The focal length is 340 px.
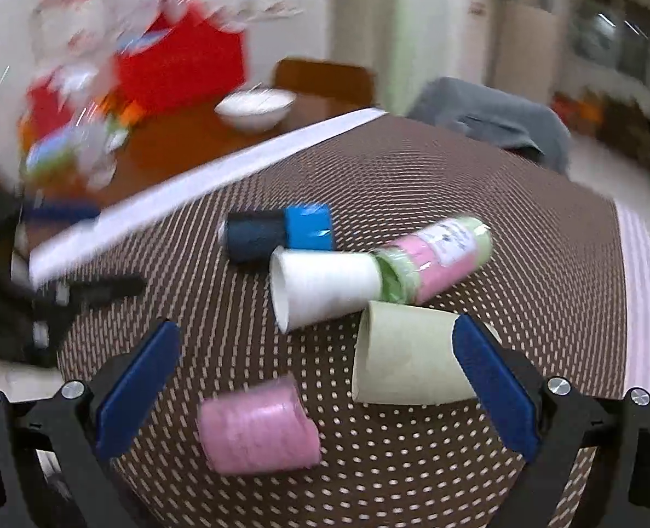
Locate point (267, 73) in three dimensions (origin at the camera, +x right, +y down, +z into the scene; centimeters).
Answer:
(-24.6, -81.1, 126.9)

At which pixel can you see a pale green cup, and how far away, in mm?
(411, 356), 209 mm

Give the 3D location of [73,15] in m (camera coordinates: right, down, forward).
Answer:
(-0.721, -0.677, 0.552)

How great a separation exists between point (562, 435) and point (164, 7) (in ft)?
4.09

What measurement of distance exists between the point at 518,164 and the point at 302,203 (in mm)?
473

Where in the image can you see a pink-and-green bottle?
[436,257]

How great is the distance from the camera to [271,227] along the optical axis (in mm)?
325

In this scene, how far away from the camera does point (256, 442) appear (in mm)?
172

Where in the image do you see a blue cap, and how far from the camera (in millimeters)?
(309, 227), 326 millimeters

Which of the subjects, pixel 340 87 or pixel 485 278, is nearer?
pixel 485 278

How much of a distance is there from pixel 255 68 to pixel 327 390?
4.373 feet

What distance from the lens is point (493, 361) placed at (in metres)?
0.09

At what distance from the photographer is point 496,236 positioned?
1.367 ft

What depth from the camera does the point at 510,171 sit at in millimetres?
572

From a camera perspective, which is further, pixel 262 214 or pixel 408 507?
pixel 262 214

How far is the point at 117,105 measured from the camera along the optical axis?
74.7 centimetres

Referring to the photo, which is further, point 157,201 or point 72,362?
point 157,201

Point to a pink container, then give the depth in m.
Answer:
(258,426), 0.179 m

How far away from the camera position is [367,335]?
267 millimetres

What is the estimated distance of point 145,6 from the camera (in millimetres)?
716

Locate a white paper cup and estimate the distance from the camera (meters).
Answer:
[323,280], 0.273 meters

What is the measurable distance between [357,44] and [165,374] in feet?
8.39
